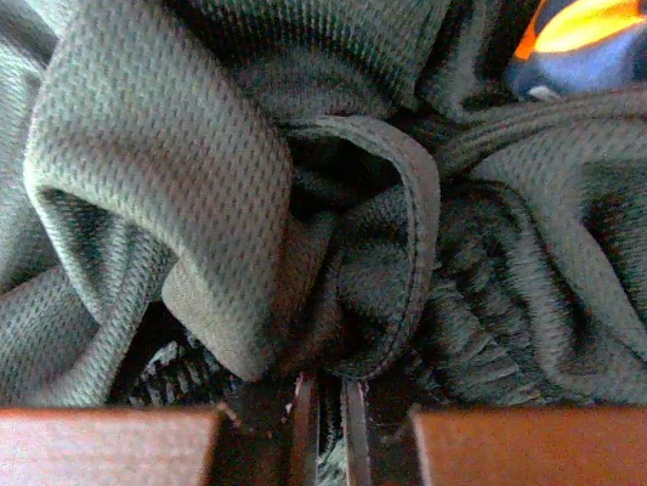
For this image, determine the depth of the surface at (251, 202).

Roughly 10.0 cm

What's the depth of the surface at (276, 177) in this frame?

Roughly 10.2 cm

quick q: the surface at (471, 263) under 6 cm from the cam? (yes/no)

No

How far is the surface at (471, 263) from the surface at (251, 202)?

Roughly 5.5 cm

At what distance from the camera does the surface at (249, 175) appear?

Roughly 10.0 cm

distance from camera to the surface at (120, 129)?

Roughly 9.2 cm

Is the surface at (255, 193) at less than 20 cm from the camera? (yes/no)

Yes

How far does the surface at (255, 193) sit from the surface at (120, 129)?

Roughly 2.8 cm

